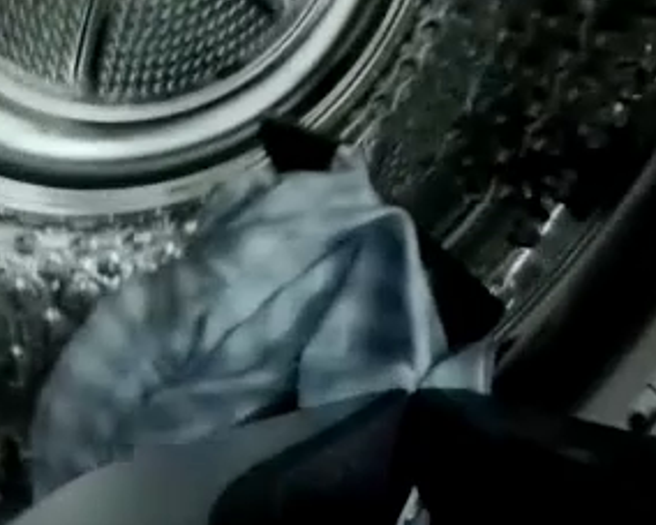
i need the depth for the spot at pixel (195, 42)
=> 0.309 m
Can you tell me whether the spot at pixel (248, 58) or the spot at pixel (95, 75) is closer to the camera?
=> The spot at pixel (95, 75)
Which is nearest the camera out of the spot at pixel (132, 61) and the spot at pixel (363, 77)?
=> The spot at pixel (132, 61)
